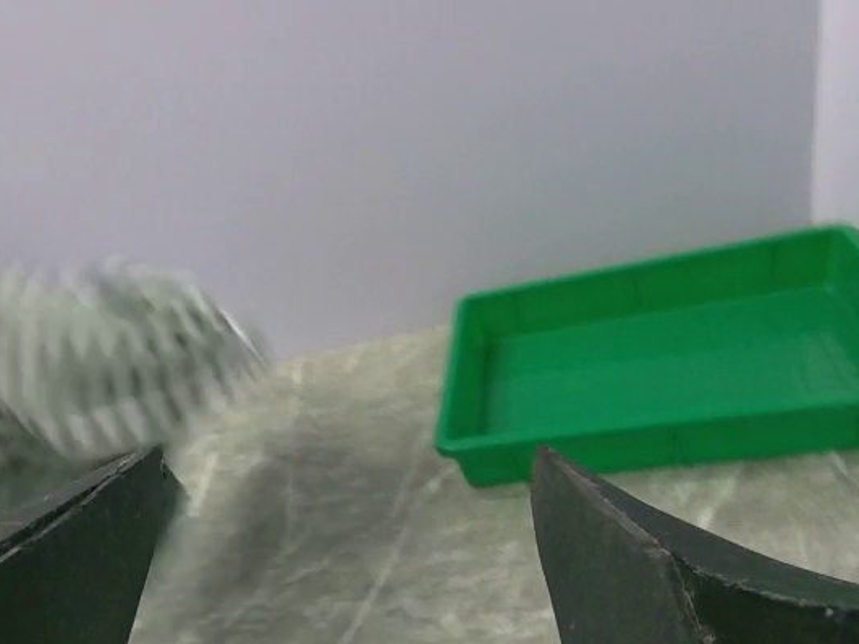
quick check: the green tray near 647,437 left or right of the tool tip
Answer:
right
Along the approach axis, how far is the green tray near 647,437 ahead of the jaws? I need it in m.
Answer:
0.200 metres
